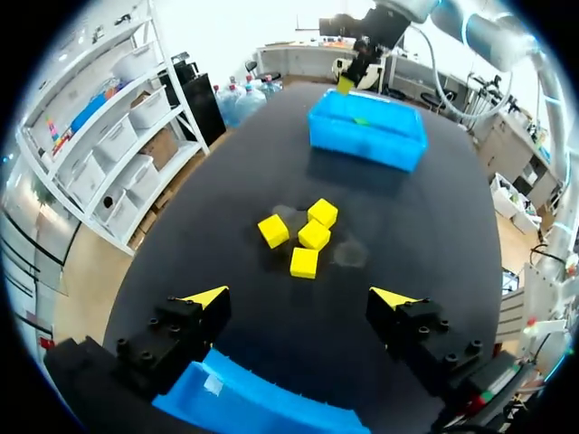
**From the camera, how far is the spot at column 156, row 201 in millimeters?**
1208 millimeters

**Let me know the depth of the spot at column 168, row 116. (Unit: millimeters)**
978 millimeters

**Pick the farther one: the spot at column 344, row 345 or the spot at column 450, row 220.**
The spot at column 450, row 220

**Estimate the real-world distance between the spot at column 450, row 220 and the spot at column 156, row 201. (Unit: millimeters)**
1698 millimeters

**Check if the spot at column 163, row 196 is closer to camera than the spot at column 317, row 88. (yes/no)**
No

**In this picture, how far from the camera is the spot at column 174, row 163 in millimeters?**
1262 millimeters

